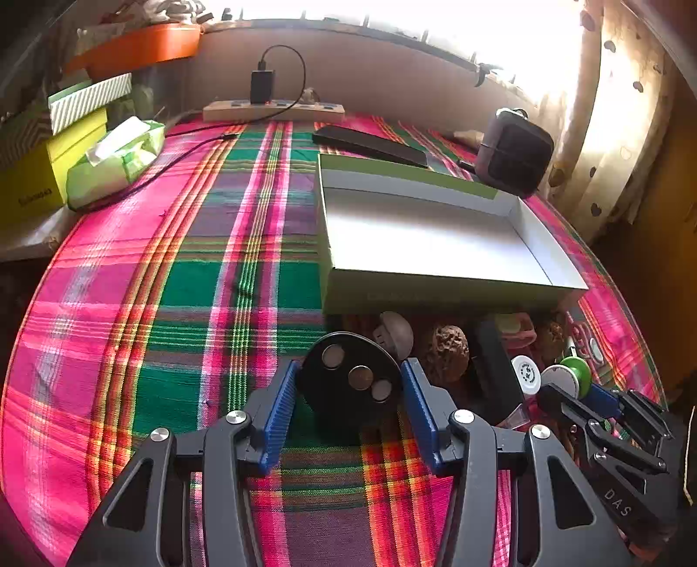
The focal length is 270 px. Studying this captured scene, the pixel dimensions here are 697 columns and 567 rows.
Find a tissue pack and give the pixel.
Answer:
[116, 161]

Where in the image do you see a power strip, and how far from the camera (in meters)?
(272, 107), 0.360 meters

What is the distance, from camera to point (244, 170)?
0.791 feet

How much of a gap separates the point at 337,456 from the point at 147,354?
111mm

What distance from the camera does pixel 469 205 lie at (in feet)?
0.88

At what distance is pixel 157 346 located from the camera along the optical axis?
117mm

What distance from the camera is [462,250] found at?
0.22 metres

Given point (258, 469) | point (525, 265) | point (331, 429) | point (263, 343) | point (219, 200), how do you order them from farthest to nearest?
point (525, 265) → point (219, 200) → point (263, 343) → point (331, 429) → point (258, 469)

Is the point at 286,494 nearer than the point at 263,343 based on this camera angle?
Yes

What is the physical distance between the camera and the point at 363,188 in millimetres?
240

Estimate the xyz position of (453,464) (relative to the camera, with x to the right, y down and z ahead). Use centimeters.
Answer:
(3.0, 4.8, 6.2)

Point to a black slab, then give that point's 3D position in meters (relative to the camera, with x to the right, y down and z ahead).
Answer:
(370, 145), at (0.030, -0.200, 0.316)

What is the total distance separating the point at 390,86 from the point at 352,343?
61.5 centimetres

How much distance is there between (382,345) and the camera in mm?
131

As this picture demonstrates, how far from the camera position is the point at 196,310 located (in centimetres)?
13.7

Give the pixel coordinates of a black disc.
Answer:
(348, 379)

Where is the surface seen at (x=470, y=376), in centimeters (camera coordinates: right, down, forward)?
(6.7, 4.4, 13.1)

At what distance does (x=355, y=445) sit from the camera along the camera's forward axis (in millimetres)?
110

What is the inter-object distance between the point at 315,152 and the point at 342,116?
17.1 cm

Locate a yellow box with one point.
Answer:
(39,179)

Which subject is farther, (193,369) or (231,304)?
(231,304)

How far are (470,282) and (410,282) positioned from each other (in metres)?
0.04
